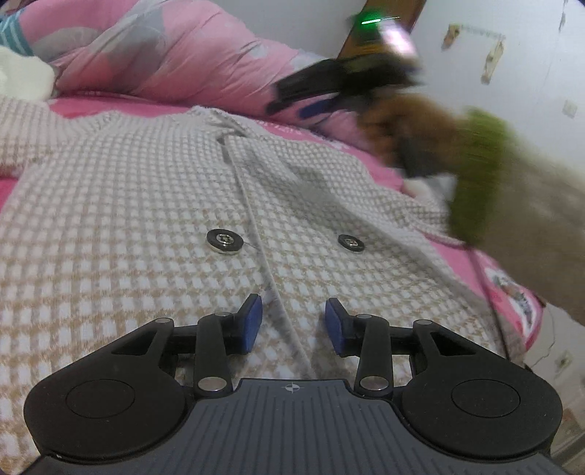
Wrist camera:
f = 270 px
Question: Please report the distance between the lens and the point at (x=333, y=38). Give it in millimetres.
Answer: 2192 mm

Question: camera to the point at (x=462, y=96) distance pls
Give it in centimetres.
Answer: 130.3 cm

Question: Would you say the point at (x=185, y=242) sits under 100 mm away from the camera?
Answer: no

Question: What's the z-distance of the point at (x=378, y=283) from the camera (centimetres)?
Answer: 21.1 cm

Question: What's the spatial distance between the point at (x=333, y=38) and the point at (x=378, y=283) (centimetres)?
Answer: 288.3 cm

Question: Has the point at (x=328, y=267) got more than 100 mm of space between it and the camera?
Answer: yes

